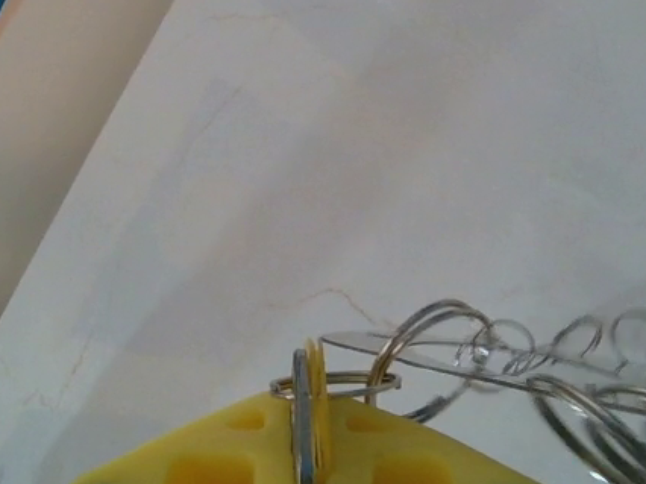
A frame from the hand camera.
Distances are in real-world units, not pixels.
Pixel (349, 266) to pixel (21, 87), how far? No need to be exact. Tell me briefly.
They're about 485 mm apart.
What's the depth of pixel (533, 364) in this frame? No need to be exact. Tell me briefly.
Maybe 262 mm.
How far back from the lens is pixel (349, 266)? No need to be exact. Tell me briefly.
About 348 mm from the camera.
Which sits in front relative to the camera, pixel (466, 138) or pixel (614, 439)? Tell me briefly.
Pixel (614, 439), I think.
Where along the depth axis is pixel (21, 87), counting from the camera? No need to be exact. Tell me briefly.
Maybe 633 mm.
